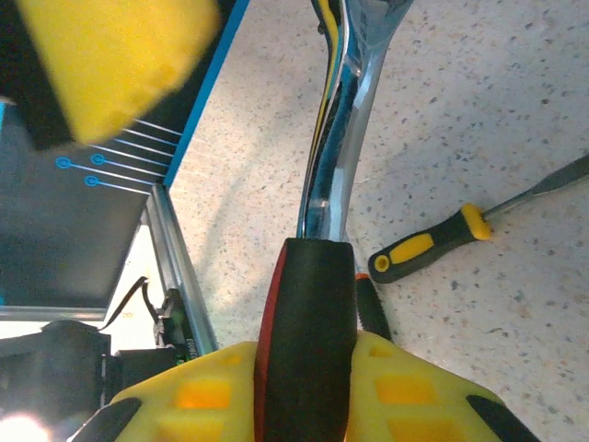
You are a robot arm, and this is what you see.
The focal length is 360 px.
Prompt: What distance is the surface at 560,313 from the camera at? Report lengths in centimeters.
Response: 13 cm.

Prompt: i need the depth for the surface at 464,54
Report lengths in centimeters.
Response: 18 cm.

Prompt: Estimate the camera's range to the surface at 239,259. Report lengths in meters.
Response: 0.32 m.

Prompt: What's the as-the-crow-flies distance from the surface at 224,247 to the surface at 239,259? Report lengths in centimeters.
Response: 3 cm.

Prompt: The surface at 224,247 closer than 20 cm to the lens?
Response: Nope.

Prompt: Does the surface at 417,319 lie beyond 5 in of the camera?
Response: Yep.

